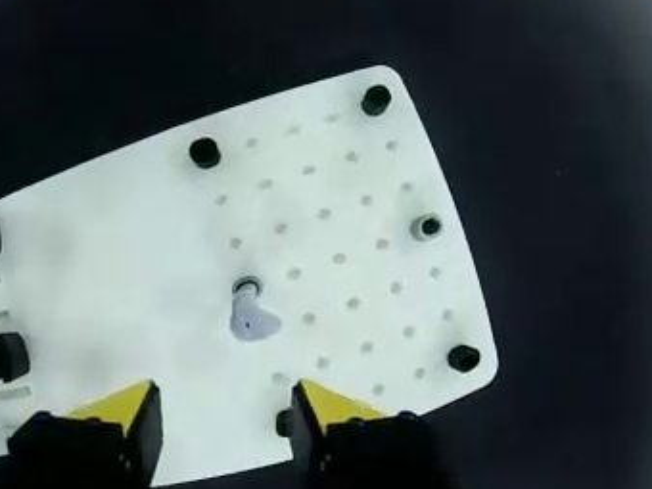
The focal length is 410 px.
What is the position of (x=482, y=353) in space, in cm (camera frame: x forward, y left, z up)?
(17.6, -7.5, -5.0)

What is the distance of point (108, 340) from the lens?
15.7 centimetres

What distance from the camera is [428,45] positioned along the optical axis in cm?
19.4

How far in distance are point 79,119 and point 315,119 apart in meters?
0.12

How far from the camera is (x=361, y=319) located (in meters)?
0.17

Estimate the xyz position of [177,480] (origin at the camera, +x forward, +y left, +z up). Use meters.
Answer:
(0.155, 0.063, -0.110)

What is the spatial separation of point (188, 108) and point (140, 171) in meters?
0.04

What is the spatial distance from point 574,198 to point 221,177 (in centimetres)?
18.9

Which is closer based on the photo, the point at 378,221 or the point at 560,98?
the point at 378,221

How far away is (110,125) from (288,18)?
0.351ft

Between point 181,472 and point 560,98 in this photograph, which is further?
point 560,98

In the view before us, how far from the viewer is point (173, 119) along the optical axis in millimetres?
175

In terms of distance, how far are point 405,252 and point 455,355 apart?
51mm

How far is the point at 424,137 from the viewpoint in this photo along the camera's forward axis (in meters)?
0.18

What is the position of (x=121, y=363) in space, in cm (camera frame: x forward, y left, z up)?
(15.7, 8.8, -5.4)

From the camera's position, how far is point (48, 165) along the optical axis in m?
0.17

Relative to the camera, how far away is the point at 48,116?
6.62 inches

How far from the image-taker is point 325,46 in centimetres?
18.7

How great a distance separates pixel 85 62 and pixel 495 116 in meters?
0.22

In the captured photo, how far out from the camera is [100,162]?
16.4 centimetres
